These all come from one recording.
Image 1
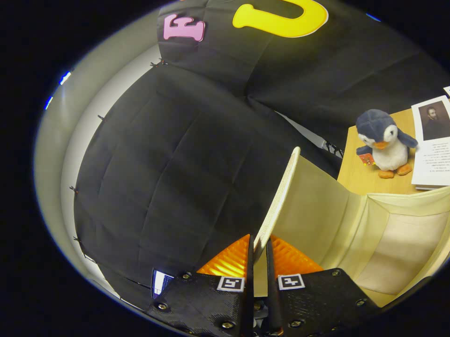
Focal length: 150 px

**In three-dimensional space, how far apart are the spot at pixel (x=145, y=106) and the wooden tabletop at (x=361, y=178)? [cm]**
120.2 cm.

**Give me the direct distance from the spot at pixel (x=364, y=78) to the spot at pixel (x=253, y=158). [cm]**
70.9 cm.

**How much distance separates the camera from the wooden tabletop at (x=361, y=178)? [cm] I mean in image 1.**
38.9 cm.

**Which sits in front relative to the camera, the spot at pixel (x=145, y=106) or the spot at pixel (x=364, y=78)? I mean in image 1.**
The spot at pixel (x=364, y=78).

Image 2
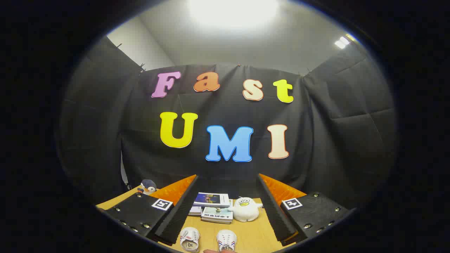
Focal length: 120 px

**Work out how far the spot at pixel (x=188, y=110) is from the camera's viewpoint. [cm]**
92.2 cm.

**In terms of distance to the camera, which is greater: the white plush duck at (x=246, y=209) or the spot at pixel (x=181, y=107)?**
The spot at pixel (x=181, y=107).

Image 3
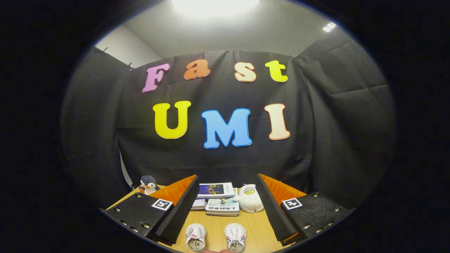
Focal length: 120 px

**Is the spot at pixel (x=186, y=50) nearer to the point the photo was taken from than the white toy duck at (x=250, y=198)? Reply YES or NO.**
NO.

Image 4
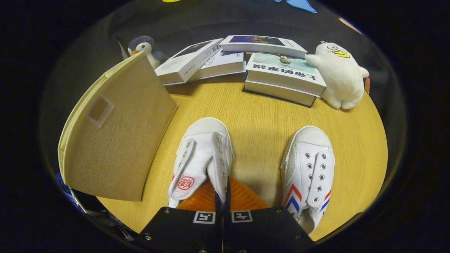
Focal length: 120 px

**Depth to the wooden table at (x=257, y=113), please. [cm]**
24.7 cm.

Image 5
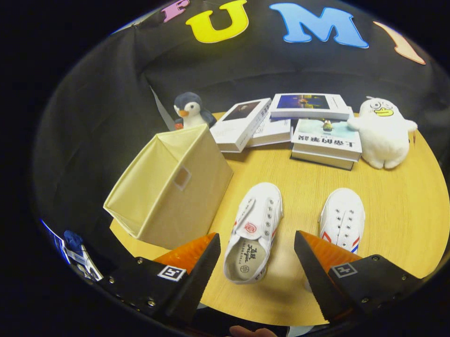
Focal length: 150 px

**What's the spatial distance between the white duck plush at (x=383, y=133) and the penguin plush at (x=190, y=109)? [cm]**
54.8 cm.

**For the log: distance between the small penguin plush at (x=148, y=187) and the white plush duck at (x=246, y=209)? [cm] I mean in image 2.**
57.7 cm.

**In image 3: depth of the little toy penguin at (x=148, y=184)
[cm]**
46.4 cm.

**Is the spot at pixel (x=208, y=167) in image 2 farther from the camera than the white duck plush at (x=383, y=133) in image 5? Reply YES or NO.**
YES.

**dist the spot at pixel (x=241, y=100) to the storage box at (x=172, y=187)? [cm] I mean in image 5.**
67.8 cm.

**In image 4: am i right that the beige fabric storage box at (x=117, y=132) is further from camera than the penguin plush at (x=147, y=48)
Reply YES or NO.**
NO.

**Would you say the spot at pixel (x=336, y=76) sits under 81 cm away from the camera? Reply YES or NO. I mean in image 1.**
YES.

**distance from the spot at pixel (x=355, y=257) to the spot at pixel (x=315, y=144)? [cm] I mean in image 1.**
89.3 cm.

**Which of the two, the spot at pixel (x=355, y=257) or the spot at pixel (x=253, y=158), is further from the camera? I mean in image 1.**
The spot at pixel (x=253, y=158).

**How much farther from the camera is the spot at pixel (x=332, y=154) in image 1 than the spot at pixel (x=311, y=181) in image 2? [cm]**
16.2 cm.

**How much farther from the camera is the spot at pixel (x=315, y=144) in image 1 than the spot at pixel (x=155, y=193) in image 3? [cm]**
79.6 cm.

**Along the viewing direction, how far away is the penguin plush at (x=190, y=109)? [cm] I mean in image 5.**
47.0 cm.

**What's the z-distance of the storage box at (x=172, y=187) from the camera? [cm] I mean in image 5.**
23.7 cm.

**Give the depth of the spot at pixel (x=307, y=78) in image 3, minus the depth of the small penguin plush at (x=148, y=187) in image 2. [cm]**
29.4 cm.

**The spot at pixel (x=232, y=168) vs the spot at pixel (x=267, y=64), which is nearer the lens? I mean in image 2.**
The spot at pixel (x=232, y=168).

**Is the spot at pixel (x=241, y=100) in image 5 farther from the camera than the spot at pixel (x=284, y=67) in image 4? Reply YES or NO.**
YES.

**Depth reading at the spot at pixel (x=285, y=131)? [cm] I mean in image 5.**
36.3 cm.

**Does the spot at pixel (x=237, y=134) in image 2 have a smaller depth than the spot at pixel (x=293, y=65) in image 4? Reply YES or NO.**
NO.

